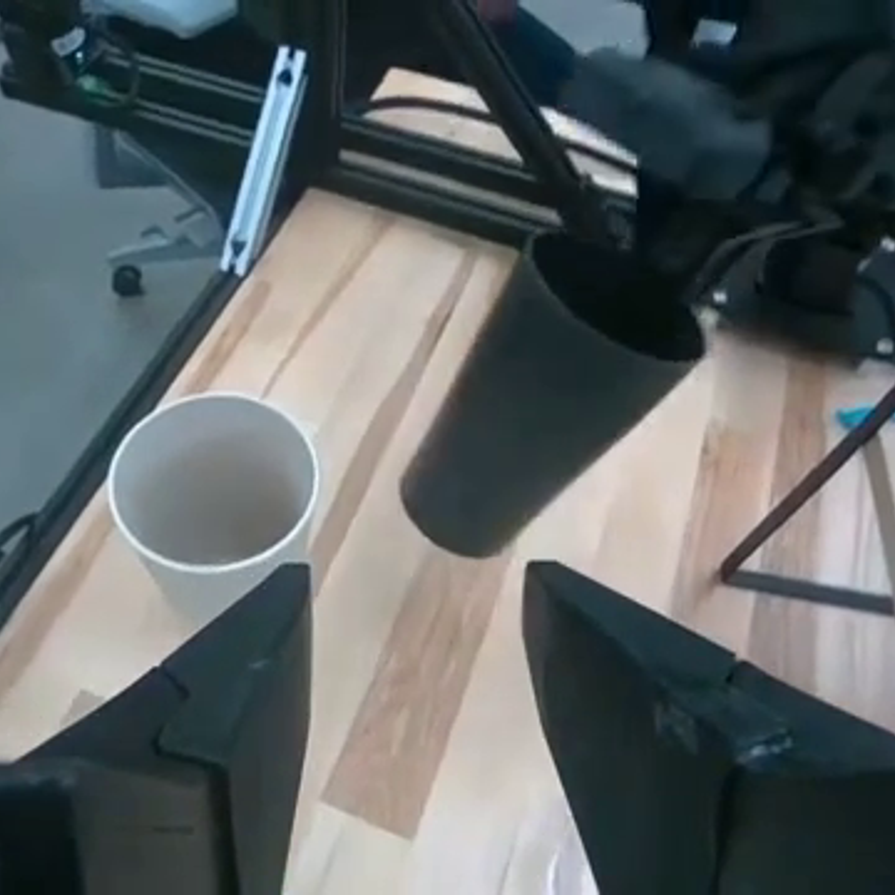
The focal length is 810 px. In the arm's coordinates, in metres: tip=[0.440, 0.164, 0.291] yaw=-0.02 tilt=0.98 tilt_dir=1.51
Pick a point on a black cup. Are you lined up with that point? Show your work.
Black cup: at (590, 339)
Where the gripper would land if lowered vertically: (321, 889)
Gap right in the picture ≈ 0.071 m
Gap up in the picture ≈ 0.126 m
Picture right, in the arm's axes = (cos(yaw), sin(yaw)) = (cos(-0.02), sin(-0.02)) = (1.000, -0.020)
Picture up, in the arm's axes = (-sin(yaw), cos(yaw)) = (0.020, 1.000)
Move = gap right * picture right + gap up * picture up = 0.071 * (1.000, -0.020) + 0.126 * (0.020, 1.000) = (0.074, 0.125) m
Goal = tip + move = (0.440, 0.164) + (0.074, 0.125) = (0.514, 0.289) m
Distance to move = sqrt(0.074^2 + 0.125^2) = 0.145 m
Lined up (within 0.02 m)? 0.145 >= 0.02, so no
